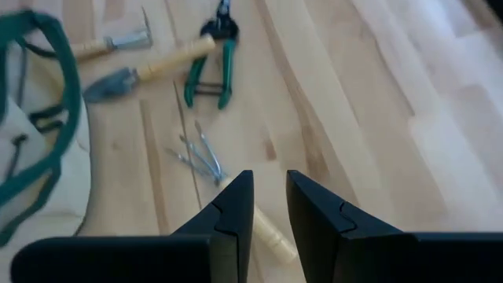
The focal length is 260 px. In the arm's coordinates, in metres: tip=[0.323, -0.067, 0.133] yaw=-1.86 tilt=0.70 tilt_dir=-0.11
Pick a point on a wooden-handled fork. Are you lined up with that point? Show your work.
Wooden-handled fork: at (208, 165)
Going straight down, the gripper lands at: (283, 207)
Gap right in the picture ≈ -0.075 m
Gap up in the picture ≈ 0.042 m
Picture right, in the arm's axes = (cos(yaw), sin(yaw)) = (cos(-1.86), sin(-1.86)) = (-0.285, -0.958)
Picture up, in the arm's axes = (-sin(yaw), cos(yaw)) = (0.958, -0.285)
Move = gap right × picture right + gap up × picture up = -0.075 × (-0.285, -0.958) + 0.042 × (0.958, -0.285) = (0.062, 0.060) m
New position = tip + move = (0.323, -0.067) + (0.062, 0.060) = (0.385, -0.007) m
Length of the move = √(0.062² + 0.060²) = 0.086 m
Lined up (within 0.02 m)? 0.086 ≥ 0.02, so no
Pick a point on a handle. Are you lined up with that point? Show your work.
Handle: at (270, 230)
Going straight down, the gripper lands at: (283, 207)
Gap right in the picture ≈ -0.012 m
Gap up in the picture ≈ -0.020 m
Picture right, in the arm's axes = (cos(yaw), sin(yaw)) = (cos(-1.86), sin(-1.86)) = (-0.285, -0.958)
Picture up, in the arm's axes = (-sin(yaw), cos(yaw)) = (0.958, -0.285)
Move = gap right × picture right + gap up × picture up = -0.012 × (-0.285, -0.958) + (-0.020) × (0.958, -0.285) = (-0.016, 0.017) m
New position = tip + move = (0.323, -0.067) + (-0.016, 0.017) = (0.307, -0.050) m
Length of the move = √((-0.016)² + 0.017²) = 0.023 m
Lined up (within 0.02 m)? 0.023 ≥ 0.02, so no
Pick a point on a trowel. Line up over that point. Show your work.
Trowel: at (126, 77)
Going straight down, the gripper lands at: (283, 207)
Gap right in the picture ≈ -0.174 m
Gap up in the picture ≈ 0.144 m
Picture right, in the arm's axes = (cos(yaw), sin(yaw)) = (cos(-1.86), sin(-1.86)) = (-0.285, -0.958)
Picture up, in the arm's axes = (-sin(yaw), cos(yaw)) = (0.958, -0.285)
Move = gap right × picture right + gap up × picture up = -0.174 × (-0.285, -0.958) + 0.144 × (0.958, -0.285) = (0.188, 0.126) m
New position = tip + move = (0.323, -0.067) + (0.188, 0.126) = (0.511, 0.059) m
Length of the move = √(0.188² + 0.126²) = 0.226 m
Lined up to begin with (within 0.02 m)? 0.226 ≥ 0.02, so no
